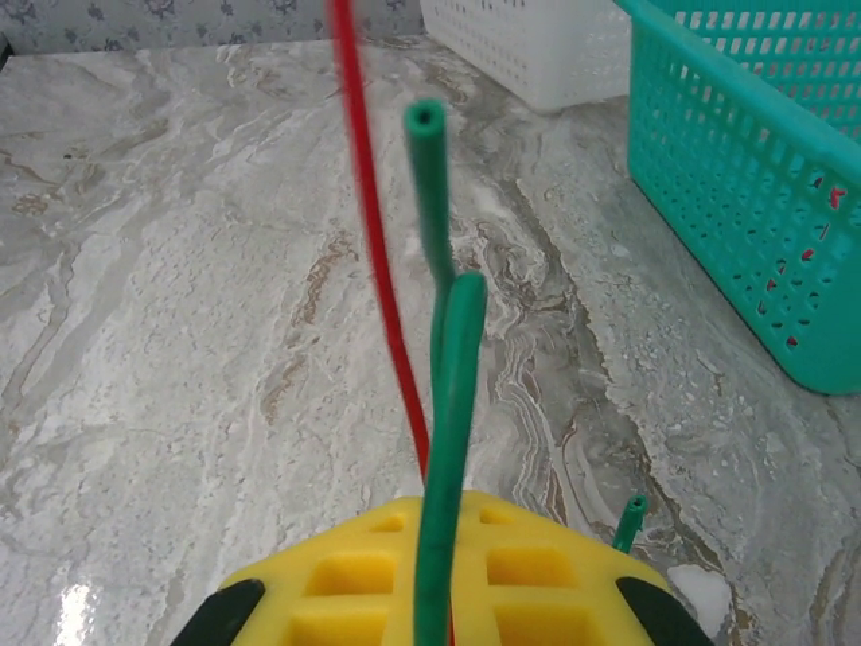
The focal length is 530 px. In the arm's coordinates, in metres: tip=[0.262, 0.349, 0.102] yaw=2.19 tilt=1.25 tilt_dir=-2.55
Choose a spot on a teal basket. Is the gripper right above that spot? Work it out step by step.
Teal basket: pixel (745, 151)
Going straight down, the gripper lands: below the picture
Offset right in the picture ~ 0.130 m
Offset up in the picture ~ 0.160 m
Picture right, in the arm's axes = (cos(yaw), sin(yaw)) = (cos(2.19), sin(2.19)) = (-0.580, 0.814)
Picture up, in the arm's axes = (-sin(yaw), cos(yaw)) = (-0.814, -0.580)
Move = offset right * picture right + offset up * picture up = 0.130 * (-0.580, 0.814) + 0.160 * (-0.814, -0.580) = (-0.206, 0.013) m
New position = tip + move = (0.262, 0.349) + (-0.206, 0.013) = (0.056, 0.362) m
Length of the move = sqrt((-0.206)**2 + 0.013**2) = 0.206 m
Lined up (within 0.02 m)? 0.206 >= 0.02, so no
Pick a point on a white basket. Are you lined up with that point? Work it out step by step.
White basket: pixel (560, 53)
Going straight down, the gripper lands: below the picture
Offset right in the picture ~ 0.090 m
Offset up in the picture ~ 0.338 m
Picture right, in the arm's axes = (cos(yaw), sin(yaw)) = (cos(2.19), sin(2.19)) = (-0.580, 0.814)
Picture up, in the arm's axes = (-sin(yaw), cos(yaw)) = (-0.814, -0.580)
Move = offset right * picture right + offset up * picture up = 0.090 * (-0.580, 0.814) + 0.338 * (-0.814, -0.580) = (-0.327, -0.123) m
New position = tip + move = (0.262, 0.349) + (-0.327, -0.123) = (-0.065, 0.226) m
Length of the move = sqrt((-0.327)**2 + (-0.123)**2) = 0.349 m
Lined up (within 0.02 m)? 0.349 >= 0.02, so no
